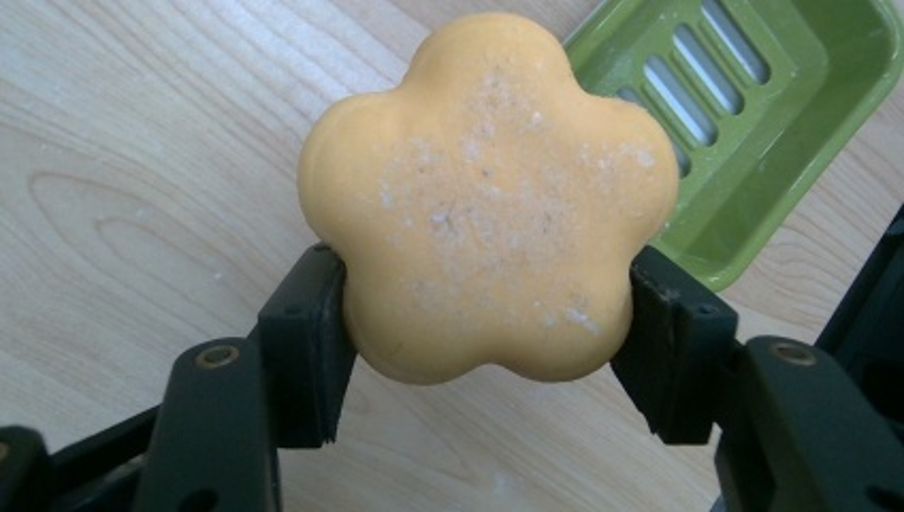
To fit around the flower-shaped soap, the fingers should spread sixty-four millimetres.
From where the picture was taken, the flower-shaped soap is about seventy-five millimetres away.
